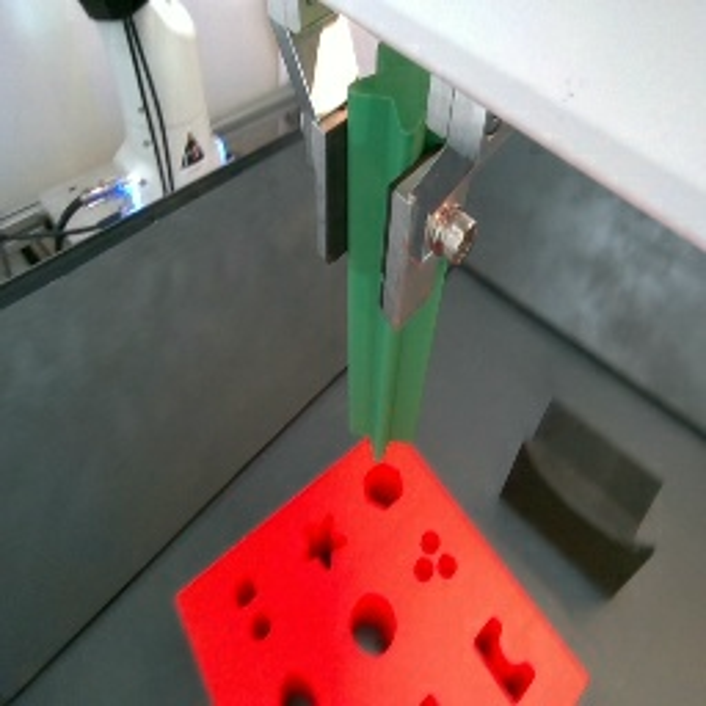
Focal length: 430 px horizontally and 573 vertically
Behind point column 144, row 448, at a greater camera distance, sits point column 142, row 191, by 20.1cm.
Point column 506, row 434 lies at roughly 50.1cm from the camera.
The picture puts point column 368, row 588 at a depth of 35.2cm.
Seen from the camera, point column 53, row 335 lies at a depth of 36.3cm.
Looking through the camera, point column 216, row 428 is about 44.3cm away.
